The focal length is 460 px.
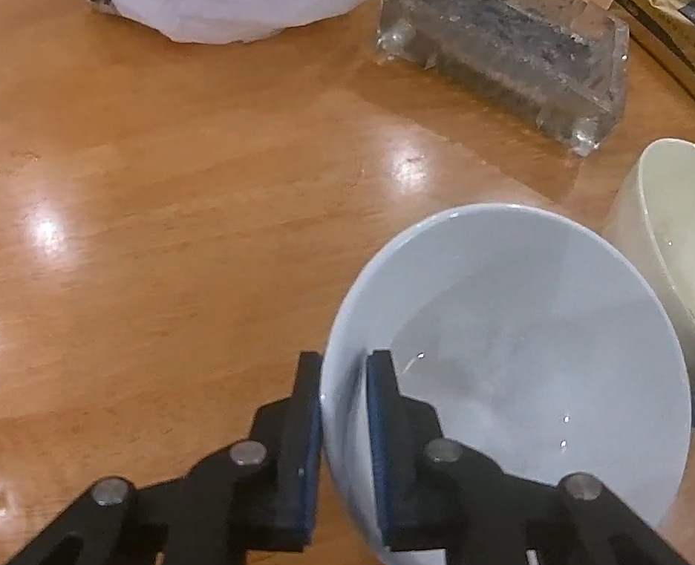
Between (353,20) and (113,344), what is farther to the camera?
(353,20)

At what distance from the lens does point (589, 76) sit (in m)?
0.257

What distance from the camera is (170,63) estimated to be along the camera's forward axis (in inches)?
9.07

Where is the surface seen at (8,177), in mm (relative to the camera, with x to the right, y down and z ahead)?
(-177, -51, 184)

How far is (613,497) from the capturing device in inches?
2.59

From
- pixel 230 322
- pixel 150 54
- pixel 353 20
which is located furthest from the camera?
pixel 353 20

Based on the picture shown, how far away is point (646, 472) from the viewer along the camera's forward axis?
4.52 inches

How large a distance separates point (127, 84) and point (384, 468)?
0.791 ft

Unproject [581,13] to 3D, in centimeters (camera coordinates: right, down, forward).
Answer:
(18.2, -20.2, 27.0)

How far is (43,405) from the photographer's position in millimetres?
146

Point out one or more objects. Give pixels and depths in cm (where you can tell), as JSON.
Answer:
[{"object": "round wooden table", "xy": [124, 227], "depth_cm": 18.3}, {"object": "gold box", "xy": [688, 41], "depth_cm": 28.3}, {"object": "large white bowl", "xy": [510, 376], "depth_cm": 16.3}, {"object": "glass tray", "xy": [503, 49]}]

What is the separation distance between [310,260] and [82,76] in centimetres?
18.5

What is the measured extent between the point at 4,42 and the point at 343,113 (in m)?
0.263

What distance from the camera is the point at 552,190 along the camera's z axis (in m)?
0.227

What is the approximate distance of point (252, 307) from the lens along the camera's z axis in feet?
0.581

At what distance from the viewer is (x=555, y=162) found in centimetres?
23.7

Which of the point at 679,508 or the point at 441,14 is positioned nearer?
the point at 679,508

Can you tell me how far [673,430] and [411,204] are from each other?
5.84 inches
